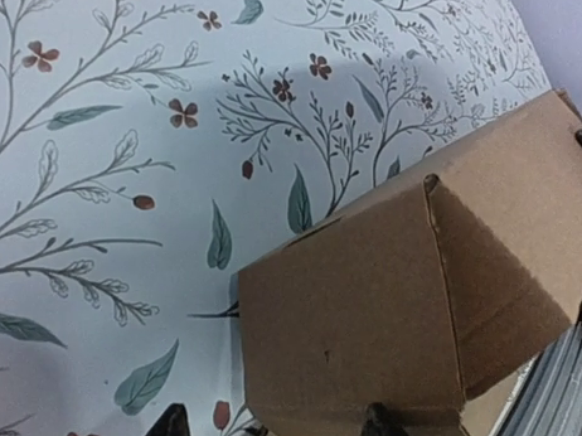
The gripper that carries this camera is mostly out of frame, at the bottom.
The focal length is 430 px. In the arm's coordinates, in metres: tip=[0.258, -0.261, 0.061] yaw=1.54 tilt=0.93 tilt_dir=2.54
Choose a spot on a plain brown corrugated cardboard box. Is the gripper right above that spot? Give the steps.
Plain brown corrugated cardboard box: pixel (412, 301)
Where the gripper would land: (175, 394)
Error right in the image ≈ 0.023 m
Error up in the image ≈ 0.030 m
Image right, in the arm's axes = (cos(yaw), sin(yaw)) = (cos(1.54), sin(1.54)) = (0.031, 1.000)
Image up, in the arm's axes = (-sin(yaw), cos(yaw)) = (-1.000, 0.031)
Move = error right · image right + error up · image up = 0.023 · (0.031, 1.000) + 0.030 · (-1.000, 0.031) = (-0.029, 0.024) m
New position = tip + move = (0.258, -0.261) + (-0.029, 0.024) = (0.229, -0.237) m
Distance to move = √((-0.029)² + 0.024²) = 0.038 m
Lined up (within 0.02 m)? 0.038 ≥ 0.02, so no
